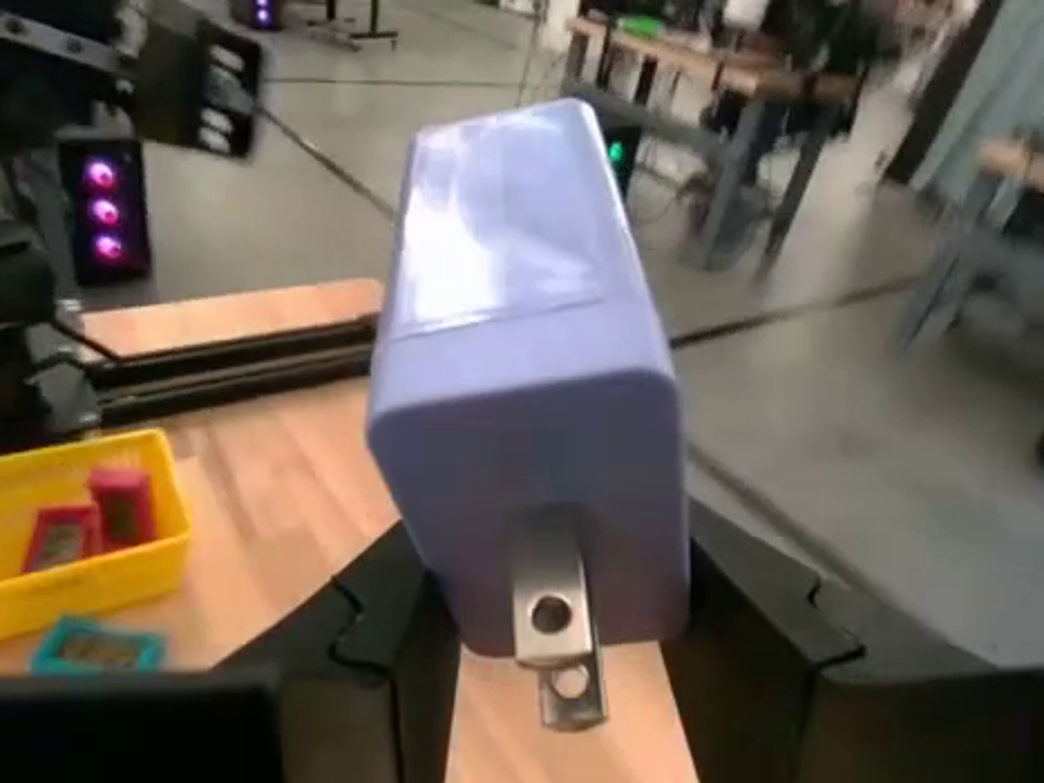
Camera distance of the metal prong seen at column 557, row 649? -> 3 in
